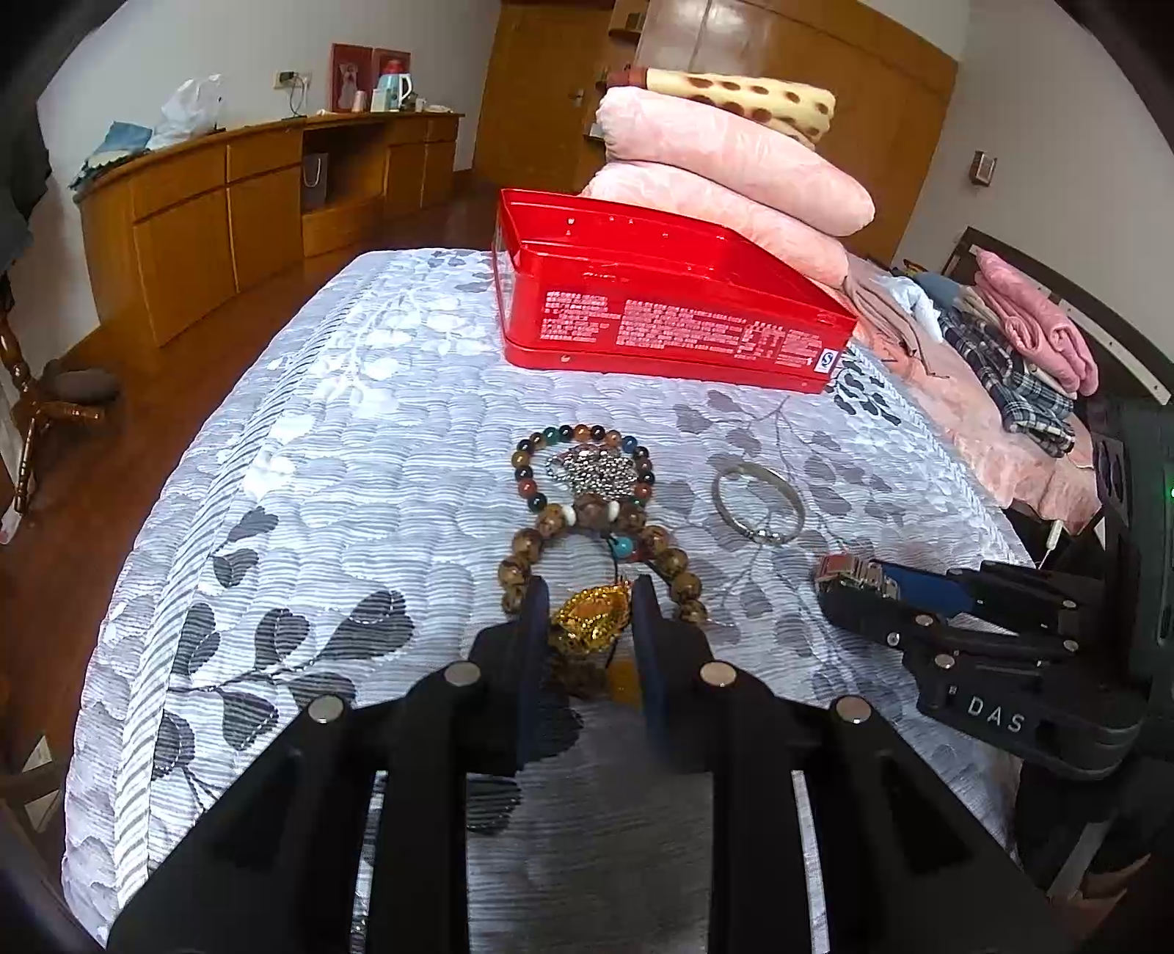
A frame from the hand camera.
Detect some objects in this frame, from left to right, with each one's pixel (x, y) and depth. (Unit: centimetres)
1. wooden cabinet: [264, 213], 104.2 cm
2. wooden cabinet: [406, 163], 174.1 cm
3. wooden cabinet: [439, 162], 203.0 cm
4. gold pendant: [591, 620], 11.6 cm
5. brown bead bracelet: [593, 619], 11.6 cm
6. multicolored bead bracelet: [637, 490], 19.0 cm

